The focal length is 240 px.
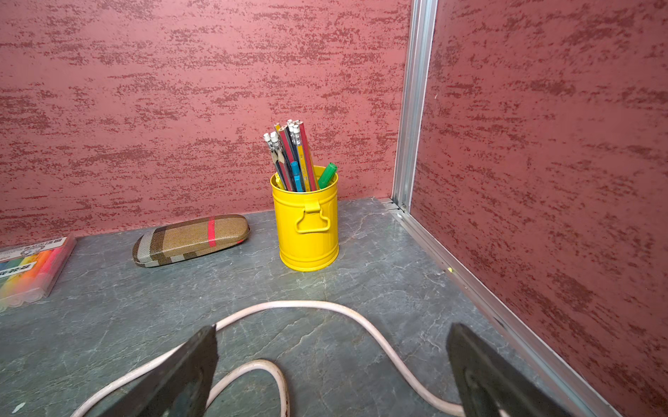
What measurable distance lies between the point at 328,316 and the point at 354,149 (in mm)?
333

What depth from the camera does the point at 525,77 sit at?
285 millimetres

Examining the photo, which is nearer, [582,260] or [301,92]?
[582,260]

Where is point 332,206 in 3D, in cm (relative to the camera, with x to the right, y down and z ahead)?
(-0.3, -0.3, 30.9)

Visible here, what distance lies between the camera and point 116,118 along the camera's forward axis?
377 mm

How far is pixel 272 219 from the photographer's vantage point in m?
0.459

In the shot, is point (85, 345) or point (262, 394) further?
point (85, 345)

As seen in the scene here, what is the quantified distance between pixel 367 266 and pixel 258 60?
1.182ft

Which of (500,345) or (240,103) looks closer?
(500,345)

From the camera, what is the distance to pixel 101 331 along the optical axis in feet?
0.845

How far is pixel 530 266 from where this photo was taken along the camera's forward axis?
12.03 inches

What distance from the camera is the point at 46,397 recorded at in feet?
0.671

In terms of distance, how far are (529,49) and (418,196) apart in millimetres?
294

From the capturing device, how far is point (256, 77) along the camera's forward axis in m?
0.406

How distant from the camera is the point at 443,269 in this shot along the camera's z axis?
34.6 centimetres

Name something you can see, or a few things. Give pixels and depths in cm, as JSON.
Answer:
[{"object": "worktop", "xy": [380, 253], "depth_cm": 37.0}]

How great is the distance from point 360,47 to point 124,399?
499 millimetres

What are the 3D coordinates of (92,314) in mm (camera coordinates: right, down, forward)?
(-286, 117, 276)
